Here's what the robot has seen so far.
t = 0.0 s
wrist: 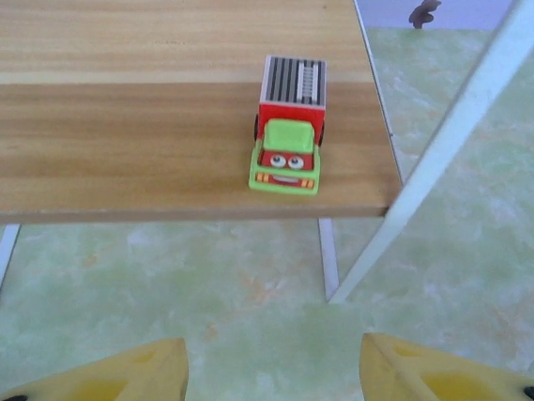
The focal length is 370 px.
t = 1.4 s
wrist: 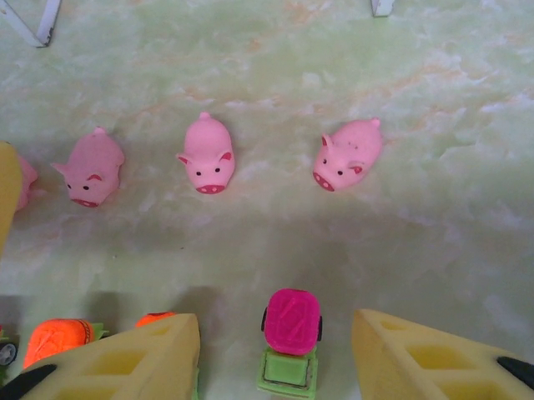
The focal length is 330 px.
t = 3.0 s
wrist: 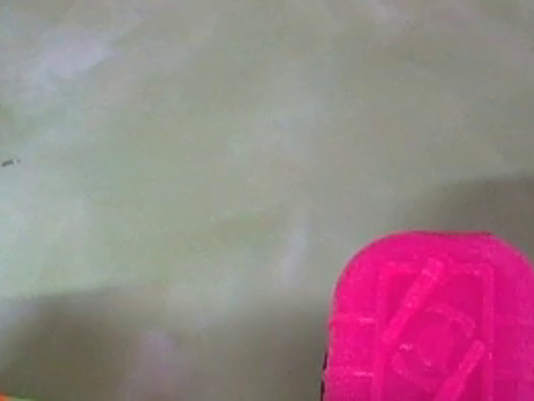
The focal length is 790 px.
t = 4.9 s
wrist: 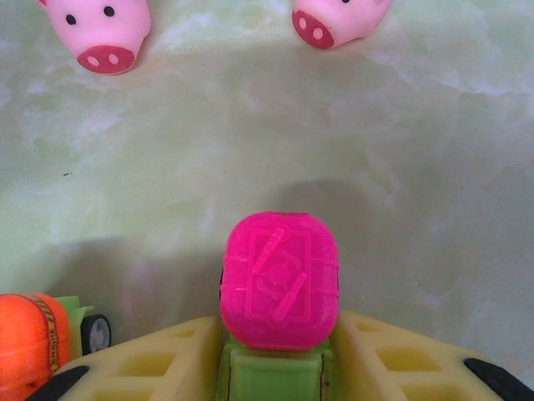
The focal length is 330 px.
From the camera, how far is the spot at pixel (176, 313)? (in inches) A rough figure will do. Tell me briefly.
Maybe 4 in.
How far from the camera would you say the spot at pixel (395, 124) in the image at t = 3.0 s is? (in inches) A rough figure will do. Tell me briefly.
Close to 5 in.
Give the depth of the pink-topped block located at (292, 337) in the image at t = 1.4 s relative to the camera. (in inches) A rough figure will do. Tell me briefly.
Depth: 6 in.
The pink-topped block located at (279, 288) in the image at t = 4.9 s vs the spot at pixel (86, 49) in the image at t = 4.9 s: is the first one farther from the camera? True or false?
False.
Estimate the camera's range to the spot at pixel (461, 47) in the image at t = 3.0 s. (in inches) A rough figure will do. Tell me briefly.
Approximately 5 in.
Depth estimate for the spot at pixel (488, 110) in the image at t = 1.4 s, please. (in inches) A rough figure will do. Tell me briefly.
Roughly 9 in.
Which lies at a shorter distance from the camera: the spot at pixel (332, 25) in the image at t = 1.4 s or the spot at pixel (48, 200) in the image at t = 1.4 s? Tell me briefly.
It's the spot at pixel (48, 200) in the image at t = 1.4 s.
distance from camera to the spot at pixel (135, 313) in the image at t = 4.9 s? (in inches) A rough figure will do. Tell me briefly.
Its depth is about 4 in.
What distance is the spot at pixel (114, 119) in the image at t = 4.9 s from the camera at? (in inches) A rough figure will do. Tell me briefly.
It's about 4 in away.
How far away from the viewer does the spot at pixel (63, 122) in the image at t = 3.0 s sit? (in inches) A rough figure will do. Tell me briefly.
Looks like 6 in.
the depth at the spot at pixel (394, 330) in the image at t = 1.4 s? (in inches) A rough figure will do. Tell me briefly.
3 in or so.
